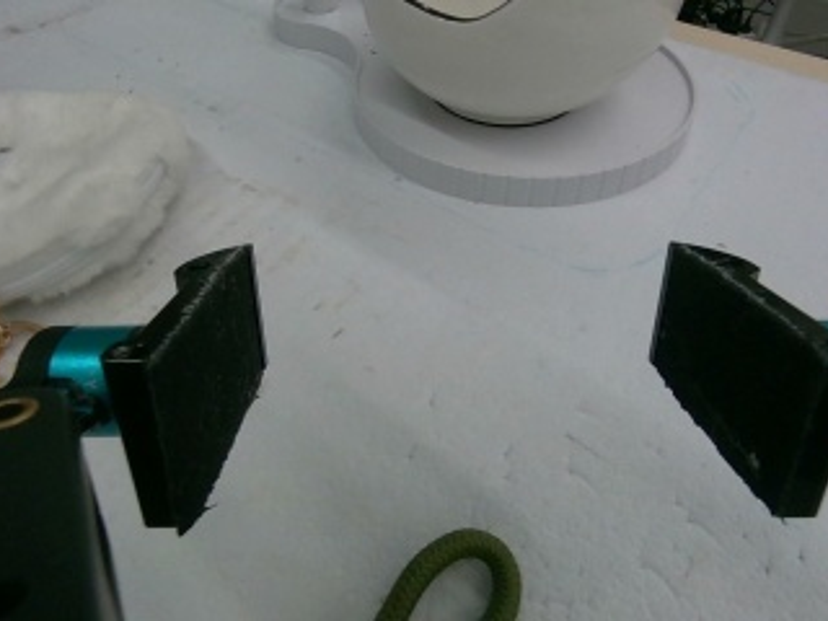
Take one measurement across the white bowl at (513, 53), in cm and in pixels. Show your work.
Actual size ~ 10.1 cm
Edge pixels: (389, 62), (640, 62)
Apparent size = 640 - 389 = 251 px
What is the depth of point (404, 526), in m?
0.154
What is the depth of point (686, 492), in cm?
15.7
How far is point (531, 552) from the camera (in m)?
0.148
